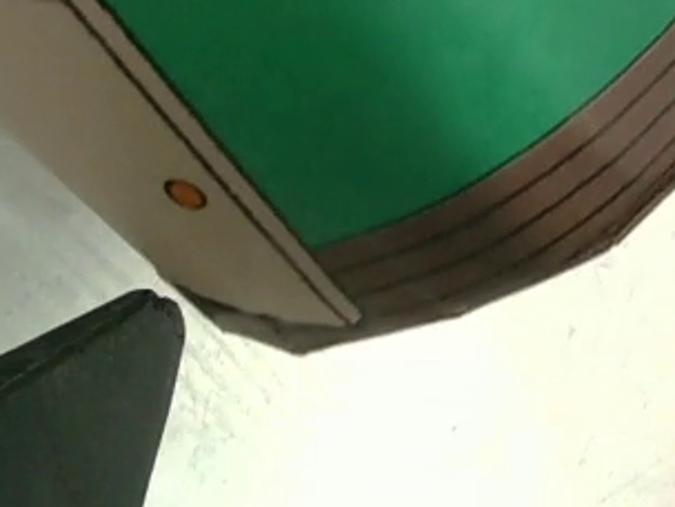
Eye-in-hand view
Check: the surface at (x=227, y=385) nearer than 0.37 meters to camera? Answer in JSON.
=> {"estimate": true}
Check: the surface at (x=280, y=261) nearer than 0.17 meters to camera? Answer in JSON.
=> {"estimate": true}
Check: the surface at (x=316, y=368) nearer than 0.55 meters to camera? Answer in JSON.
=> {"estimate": true}
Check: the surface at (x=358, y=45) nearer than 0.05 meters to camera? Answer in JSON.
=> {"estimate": false}
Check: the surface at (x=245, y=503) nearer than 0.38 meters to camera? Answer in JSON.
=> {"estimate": true}
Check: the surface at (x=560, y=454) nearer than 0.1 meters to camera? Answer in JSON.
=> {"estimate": false}
